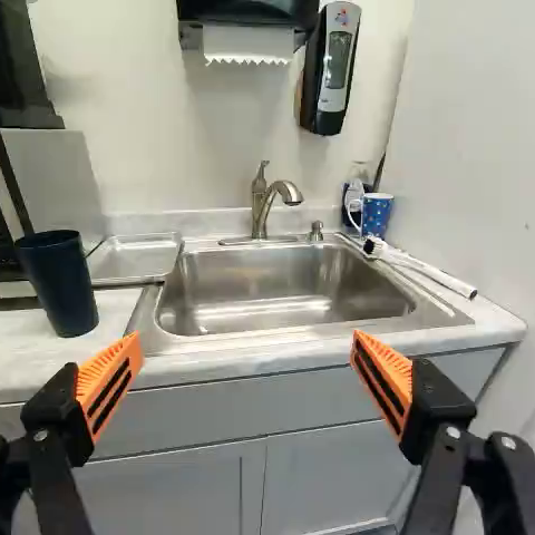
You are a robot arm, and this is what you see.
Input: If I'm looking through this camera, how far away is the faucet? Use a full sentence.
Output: In camera coordinates, the faucet has a depth of 77.0 centimeters.
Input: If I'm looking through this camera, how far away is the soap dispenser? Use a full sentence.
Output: In camera coordinates, the soap dispenser has a depth of 69.5 centimeters.
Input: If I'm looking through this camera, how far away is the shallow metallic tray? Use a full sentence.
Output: In camera coordinates, the shallow metallic tray has a depth of 73.9 centimeters.
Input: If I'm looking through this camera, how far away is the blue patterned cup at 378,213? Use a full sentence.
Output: In camera coordinates, the blue patterned cup at 378,213 has a depth of 81.3 centimeters.
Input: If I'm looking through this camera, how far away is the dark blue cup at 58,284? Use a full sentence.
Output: In camera coordinates, the dark blue cup at 58,284 has a depth of 41.0 centimeters.
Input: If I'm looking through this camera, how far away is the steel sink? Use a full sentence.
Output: In camera coordinates, the steel sink has a depth of 88.6 centimeters.
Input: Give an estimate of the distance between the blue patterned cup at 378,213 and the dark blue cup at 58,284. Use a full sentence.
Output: A string stretched from the blue patterned cup at 378,213 to the dark blue cup at 58,284 would measure 83.3 centimeters.
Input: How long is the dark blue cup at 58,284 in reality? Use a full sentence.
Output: The true length of the dark blue cup at 58,284, not its pixel size, is 18.3 centimeters.
